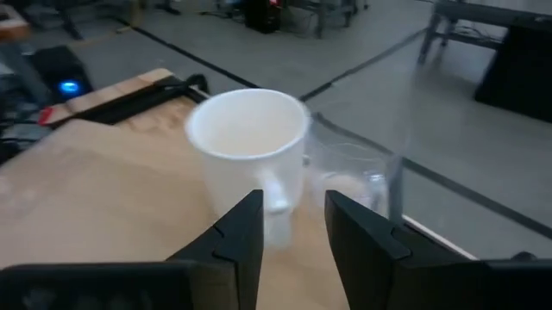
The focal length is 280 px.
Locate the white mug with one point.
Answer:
(251, 150)

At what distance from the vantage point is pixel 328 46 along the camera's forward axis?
9.781ft

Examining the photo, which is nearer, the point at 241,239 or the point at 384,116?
the point at 241,239

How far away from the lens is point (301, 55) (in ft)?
9.287

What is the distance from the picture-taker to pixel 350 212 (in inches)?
3.32

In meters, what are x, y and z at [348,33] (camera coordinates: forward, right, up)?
(3.264, 0.860, 1.422)

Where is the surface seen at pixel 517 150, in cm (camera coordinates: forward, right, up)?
(178.0, 156.5, 2.6)

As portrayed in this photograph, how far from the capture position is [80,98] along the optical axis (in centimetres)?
69.1

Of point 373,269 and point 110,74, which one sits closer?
point 373,269

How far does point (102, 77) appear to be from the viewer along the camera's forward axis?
8.254 ft

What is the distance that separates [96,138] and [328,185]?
276 millimetres

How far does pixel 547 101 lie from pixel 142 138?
2571mm

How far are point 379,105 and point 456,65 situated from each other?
1089mm

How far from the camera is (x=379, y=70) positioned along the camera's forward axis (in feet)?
8.598

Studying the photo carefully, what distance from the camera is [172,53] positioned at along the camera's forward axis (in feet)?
9.454

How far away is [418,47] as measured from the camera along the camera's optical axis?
9.749 feet

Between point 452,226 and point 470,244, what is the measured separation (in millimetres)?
108

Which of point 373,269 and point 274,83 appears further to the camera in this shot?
point 274,83
